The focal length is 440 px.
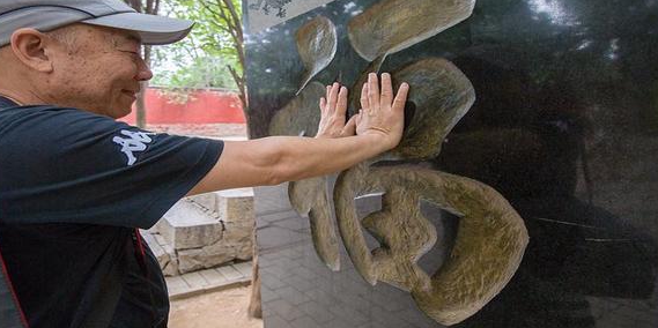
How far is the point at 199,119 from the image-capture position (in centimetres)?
1556

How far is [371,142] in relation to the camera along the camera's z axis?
122 cm

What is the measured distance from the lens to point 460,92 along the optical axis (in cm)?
124

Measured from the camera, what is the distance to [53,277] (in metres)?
0.90

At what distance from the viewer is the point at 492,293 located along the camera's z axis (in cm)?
120

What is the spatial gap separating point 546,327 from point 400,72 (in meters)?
0.77

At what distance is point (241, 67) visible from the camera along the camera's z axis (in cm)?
504

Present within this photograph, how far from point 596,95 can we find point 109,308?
3.90 ft

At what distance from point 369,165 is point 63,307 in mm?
960

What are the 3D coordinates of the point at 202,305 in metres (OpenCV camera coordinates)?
(-1.20, 1.34, 4.10)

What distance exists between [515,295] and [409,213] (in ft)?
1.12

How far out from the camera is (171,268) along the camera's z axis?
14.6 feet

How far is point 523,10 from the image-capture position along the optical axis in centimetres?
109

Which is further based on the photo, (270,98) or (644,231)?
(270,98)

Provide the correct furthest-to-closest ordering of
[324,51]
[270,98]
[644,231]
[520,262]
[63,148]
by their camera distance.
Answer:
1. [270,98]
2. [324,51]
3. [520,262]
4. [644,231]
5. [63,148]

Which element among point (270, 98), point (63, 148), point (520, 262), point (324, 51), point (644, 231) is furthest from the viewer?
point (270, 98)

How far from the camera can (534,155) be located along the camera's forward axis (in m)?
1.11

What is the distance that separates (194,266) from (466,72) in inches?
161

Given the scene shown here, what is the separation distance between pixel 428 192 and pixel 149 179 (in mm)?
783

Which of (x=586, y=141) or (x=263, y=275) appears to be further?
(x=263, y=275)

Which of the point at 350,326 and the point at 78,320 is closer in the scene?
the point at 78,320

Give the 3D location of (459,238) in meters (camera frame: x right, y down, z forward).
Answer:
(0.34, 0.20, 1.23)

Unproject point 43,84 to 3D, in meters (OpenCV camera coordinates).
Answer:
(-0.71, -0.20, 1.02)
